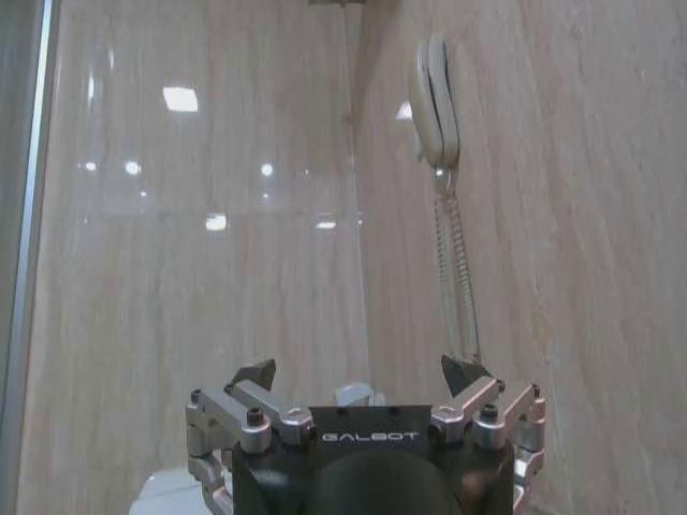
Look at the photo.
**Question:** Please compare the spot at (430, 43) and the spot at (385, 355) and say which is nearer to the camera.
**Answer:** spot at (430, 43)

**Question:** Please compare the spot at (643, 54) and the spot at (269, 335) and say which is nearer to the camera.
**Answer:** spot at (643, 54)

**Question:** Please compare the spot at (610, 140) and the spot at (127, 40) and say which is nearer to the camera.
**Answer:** spot at (610, 140)

